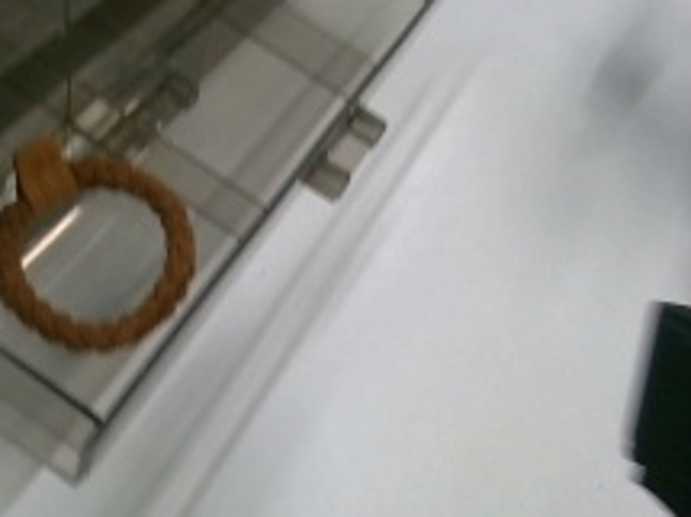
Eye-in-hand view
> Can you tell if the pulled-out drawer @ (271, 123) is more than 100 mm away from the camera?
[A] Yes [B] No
A
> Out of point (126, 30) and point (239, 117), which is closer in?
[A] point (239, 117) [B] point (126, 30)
B
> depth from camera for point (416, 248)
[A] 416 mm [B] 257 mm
B
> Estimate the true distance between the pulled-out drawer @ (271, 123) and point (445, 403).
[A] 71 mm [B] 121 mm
B
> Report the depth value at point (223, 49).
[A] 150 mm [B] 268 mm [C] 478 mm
B
